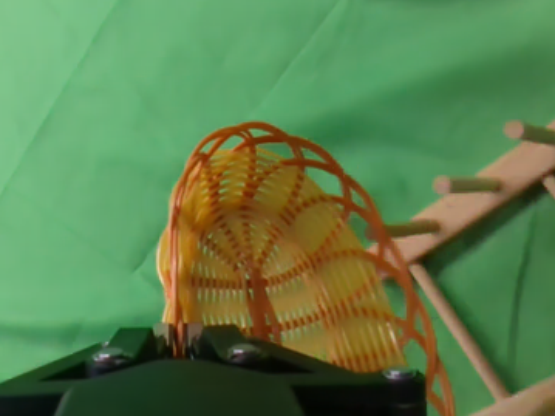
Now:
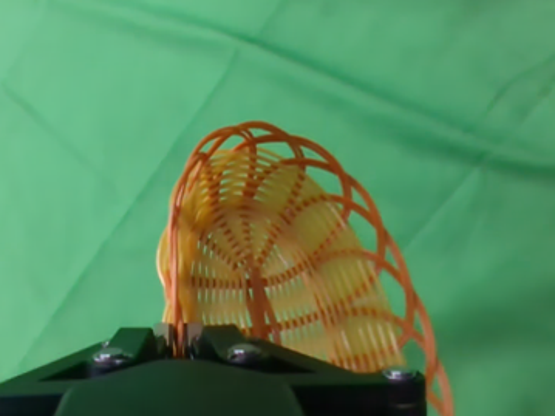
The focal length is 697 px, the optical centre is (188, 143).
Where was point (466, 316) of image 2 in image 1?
[328, 121]
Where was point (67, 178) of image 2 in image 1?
[42, 28]
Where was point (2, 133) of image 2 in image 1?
out of view
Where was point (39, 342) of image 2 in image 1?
[17, 168]
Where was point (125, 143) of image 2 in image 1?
out of view
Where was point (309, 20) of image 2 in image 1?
out of view
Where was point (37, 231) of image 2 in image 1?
[19, 75]
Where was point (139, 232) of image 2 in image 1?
[93, 70]
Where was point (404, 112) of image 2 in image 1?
out of view
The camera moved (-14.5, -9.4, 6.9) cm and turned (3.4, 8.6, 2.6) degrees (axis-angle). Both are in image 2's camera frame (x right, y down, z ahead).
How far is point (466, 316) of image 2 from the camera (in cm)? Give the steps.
Same point in image 1: (328, 121)
Lens distortion: small
Corrected for the turn = (328, 121) rotated by (-3.4, -8.6, -2.6) degrees = (221, 159)
Parallax in x = 221 - 466 = -245 px
Pixels from centre = 221 - 188 = 33 px
Depth = (focal length * move right - pixels from centre * move ahead) / parallax = (697 * (-14.5) - 33 * 6.9) / (-245) = (-10106.5 - 227.7) / (-245) = -10334.2 / (-245) = 42.2 cm
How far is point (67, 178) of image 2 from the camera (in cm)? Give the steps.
Same point in image 1: (42, 28)
Lens distortion: small
Corrected for the turn = (42, 28) rotated by (-3.4, -8.6, -2.6) degrees = (-74, 75)
Parallax in x = -74 - 67 = -141 px
Pixels from centre = -74 - 188 = -262 px
Depth = (focal length * move right - pixels from centre * move ahead) / parallax = (697 * (-14.5) - (-262) * 6.9) / (-141) = (-10106.5 - (-1807.8)) / (-141) = -8298.7 / (-141) = 58.9 cm
